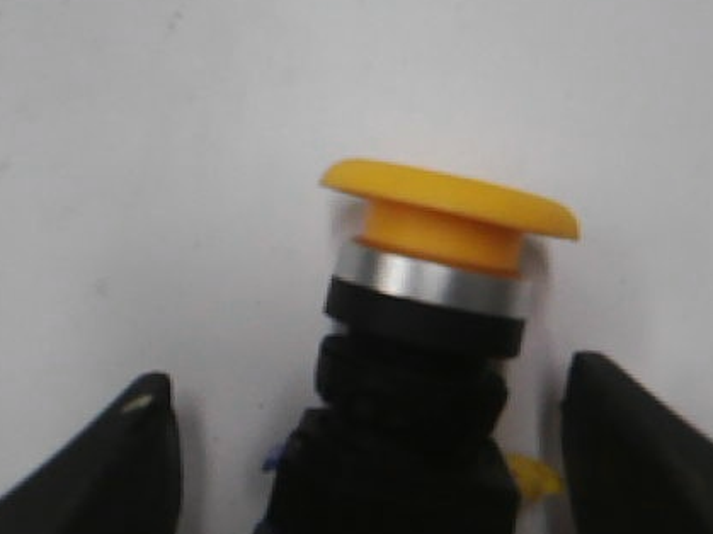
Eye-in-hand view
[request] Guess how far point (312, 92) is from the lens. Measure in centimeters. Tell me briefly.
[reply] Relative to the camera, point (312, 92) sits at a depth of 14.1 cm.
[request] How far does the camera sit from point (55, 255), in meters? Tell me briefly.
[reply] Relative to the camera, point (55, 255) sits at a depth of 0.141 m.
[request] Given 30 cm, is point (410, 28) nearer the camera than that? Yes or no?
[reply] Yes
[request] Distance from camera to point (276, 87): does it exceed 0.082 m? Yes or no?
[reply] Yes
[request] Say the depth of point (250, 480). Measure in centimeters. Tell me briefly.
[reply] From where the picture was taken, point (250, 480) is about 14.1 cm away.
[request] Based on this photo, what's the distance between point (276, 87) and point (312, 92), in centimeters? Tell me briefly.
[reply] The estimated distance from point (312, 92) to point (276, 87) is 0.6 cm.
